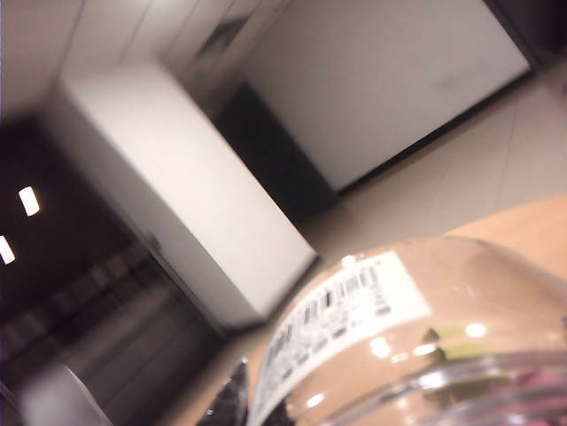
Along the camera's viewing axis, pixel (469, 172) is 289.3 centimetres out.
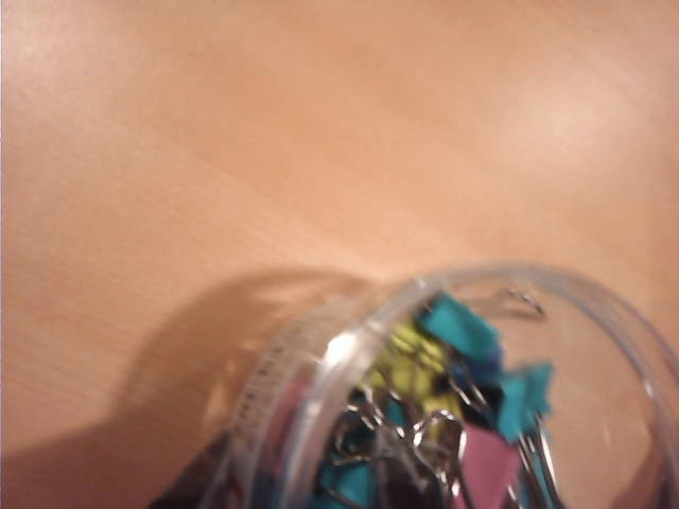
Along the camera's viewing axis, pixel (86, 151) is 12.5 centimetres out.
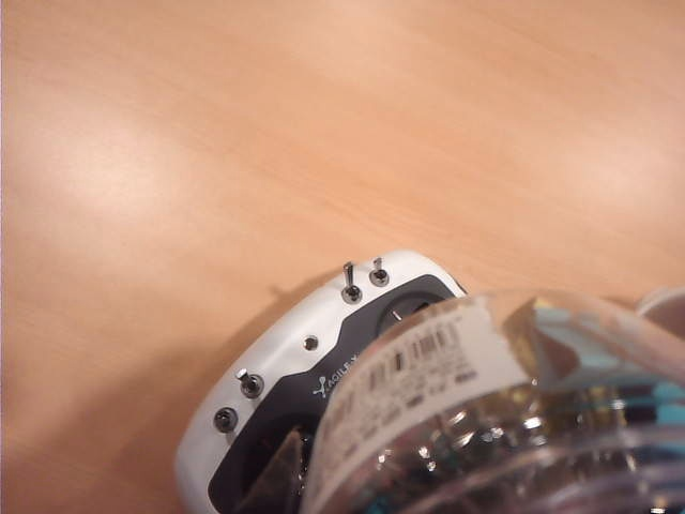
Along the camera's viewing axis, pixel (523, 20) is 40.1 centimetres out.
